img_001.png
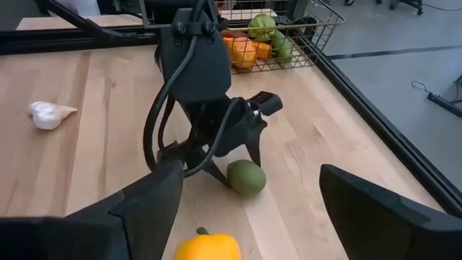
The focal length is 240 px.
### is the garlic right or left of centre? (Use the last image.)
left

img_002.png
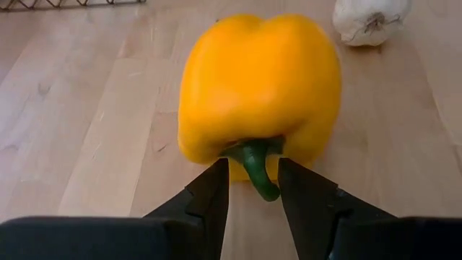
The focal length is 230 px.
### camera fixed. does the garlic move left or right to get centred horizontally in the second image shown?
left

